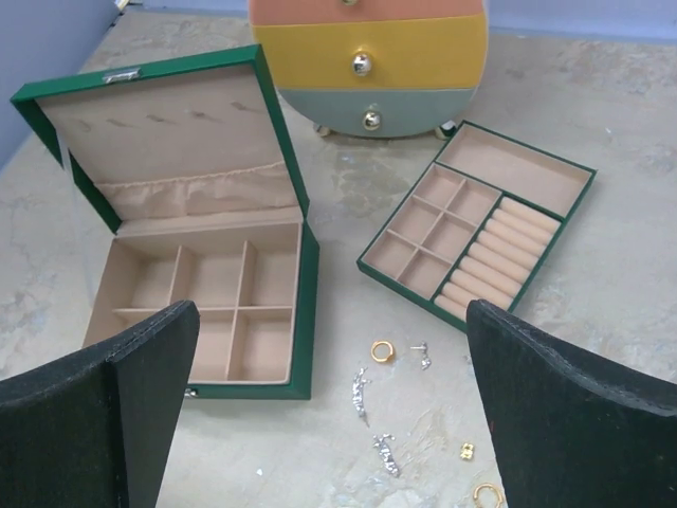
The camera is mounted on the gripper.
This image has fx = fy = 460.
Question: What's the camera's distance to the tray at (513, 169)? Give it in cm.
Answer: Approx. 51 cm.

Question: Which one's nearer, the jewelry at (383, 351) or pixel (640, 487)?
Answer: Pixel (640, 487).

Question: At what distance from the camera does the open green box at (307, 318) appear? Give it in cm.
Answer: Approx. 45 cm.

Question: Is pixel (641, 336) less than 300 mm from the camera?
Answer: No.

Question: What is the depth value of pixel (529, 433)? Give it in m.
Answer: Approx. 0.10 m.

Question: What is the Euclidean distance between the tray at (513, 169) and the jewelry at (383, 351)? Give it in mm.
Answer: Approx. 251 mm.

